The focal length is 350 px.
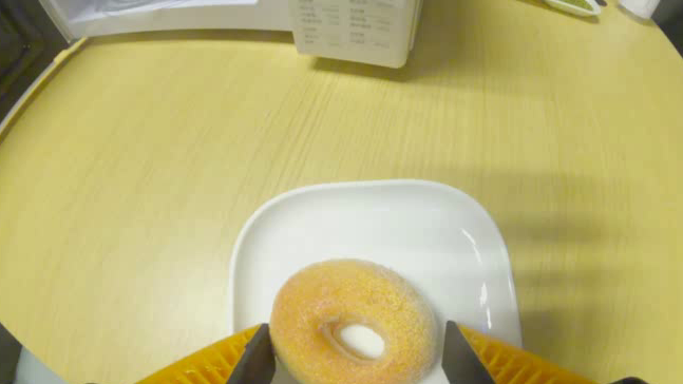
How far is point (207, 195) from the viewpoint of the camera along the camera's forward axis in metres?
0.199

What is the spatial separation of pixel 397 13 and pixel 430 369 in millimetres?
225

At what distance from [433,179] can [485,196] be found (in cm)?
3.3

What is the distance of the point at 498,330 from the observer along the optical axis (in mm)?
143

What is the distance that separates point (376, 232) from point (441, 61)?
168mm

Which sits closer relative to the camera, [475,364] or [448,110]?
[475,364]

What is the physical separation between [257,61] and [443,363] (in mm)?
272

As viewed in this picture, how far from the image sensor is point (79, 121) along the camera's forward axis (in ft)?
0.805

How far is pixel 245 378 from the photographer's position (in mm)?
102

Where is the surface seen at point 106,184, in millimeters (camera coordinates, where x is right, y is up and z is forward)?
(-177, 7, 209)

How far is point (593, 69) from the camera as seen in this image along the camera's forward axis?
236 millimetres

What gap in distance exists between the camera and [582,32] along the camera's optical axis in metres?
0.266

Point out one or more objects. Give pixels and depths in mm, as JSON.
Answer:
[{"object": "doughnut", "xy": [354, 328], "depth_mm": 143}, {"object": "white plate", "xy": [419, 228], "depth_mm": 177}, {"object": "yellow table", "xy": [155, 154], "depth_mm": 217}]

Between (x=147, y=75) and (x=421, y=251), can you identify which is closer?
(x=421, y=251)

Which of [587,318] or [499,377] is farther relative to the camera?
[587,318]

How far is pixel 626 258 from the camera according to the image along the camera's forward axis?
15.5cm

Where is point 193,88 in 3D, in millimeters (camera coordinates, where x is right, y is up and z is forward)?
(-122, 97, 247)

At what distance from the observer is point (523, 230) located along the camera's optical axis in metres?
0.173
